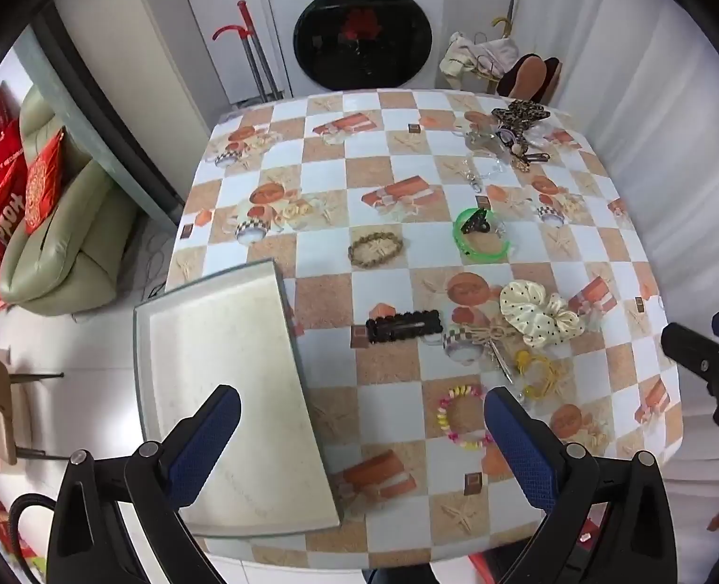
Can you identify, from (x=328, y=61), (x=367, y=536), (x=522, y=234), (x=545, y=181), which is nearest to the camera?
(x=367, y=536)

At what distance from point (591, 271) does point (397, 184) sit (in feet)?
1.019

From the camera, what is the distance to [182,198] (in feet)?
3.332

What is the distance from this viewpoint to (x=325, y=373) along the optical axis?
0.969ft

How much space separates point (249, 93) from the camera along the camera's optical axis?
0.913m

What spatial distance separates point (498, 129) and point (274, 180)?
382 mm

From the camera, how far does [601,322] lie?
292mm

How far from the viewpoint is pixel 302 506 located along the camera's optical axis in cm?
23.8

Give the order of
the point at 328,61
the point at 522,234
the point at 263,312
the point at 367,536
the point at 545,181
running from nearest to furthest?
the point at 367,536, the point at 263,312, the point at 522,234, the point at 545,181, the point at 328,61

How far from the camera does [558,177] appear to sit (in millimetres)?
383

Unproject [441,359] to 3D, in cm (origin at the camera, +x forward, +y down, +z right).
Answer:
(29.4, 7.1, 8.7)

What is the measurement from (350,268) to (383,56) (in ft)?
3.125

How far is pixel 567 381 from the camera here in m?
0.271

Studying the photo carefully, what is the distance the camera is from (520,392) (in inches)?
10.65

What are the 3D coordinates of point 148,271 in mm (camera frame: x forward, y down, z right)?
(1009, -100, -910)

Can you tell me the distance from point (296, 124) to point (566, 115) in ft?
1.953

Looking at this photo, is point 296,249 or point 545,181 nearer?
point 296,249

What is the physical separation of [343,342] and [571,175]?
481mm

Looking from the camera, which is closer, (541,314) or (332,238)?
(541,314)

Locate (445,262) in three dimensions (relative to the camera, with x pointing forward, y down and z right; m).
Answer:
(0.335, -0.036, 0.102)

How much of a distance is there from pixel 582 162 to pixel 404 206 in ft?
1.322

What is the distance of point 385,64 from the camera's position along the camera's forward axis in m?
0.825

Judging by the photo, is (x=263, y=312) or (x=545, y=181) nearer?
(x=263, y=312)
